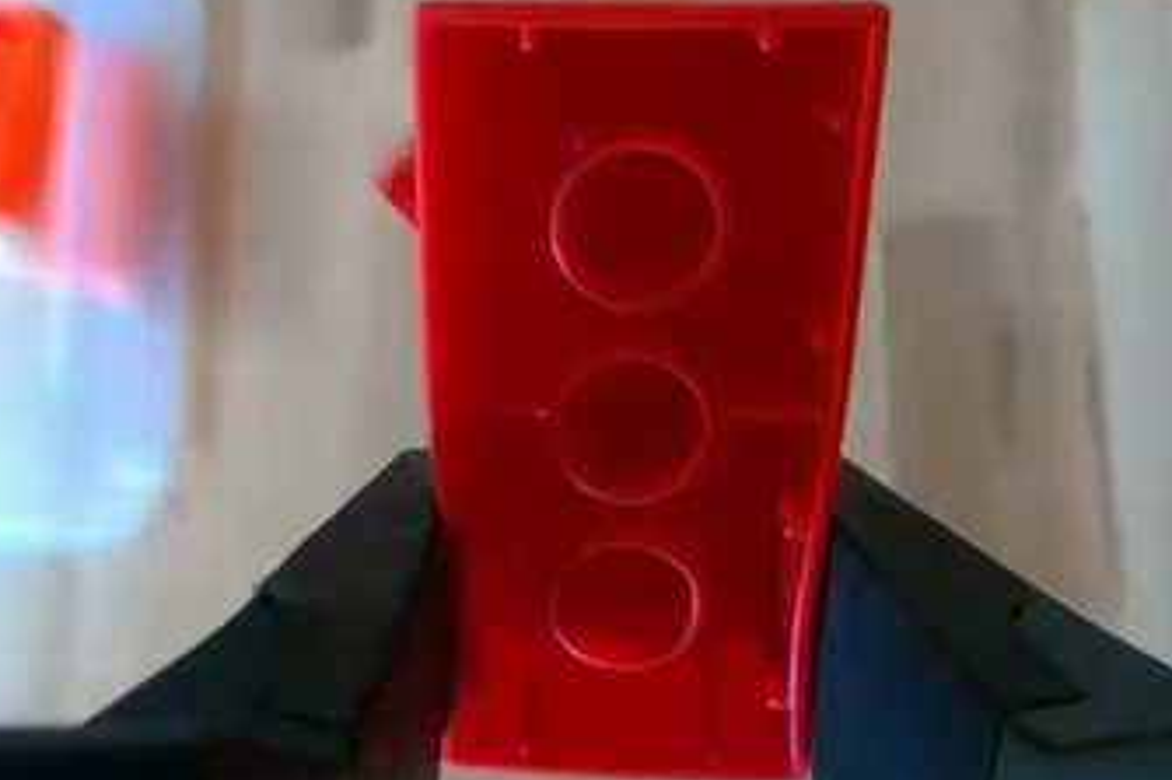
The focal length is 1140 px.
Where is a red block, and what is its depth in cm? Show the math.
Pixel: (638, 176)
Edges: (428, 358), (846, 400)
Apparent span = √((846 − 428)² + (400 − 358)²) = 420 px
Actual span ≈ 3.1 cm
Distance from the camera = focal length × actual span ÷ apparent span = 1140 × 3.1 ÷ 420 = 8.4 cm
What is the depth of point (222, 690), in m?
0.063
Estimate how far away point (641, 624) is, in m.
0.091
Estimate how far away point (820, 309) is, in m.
0.082
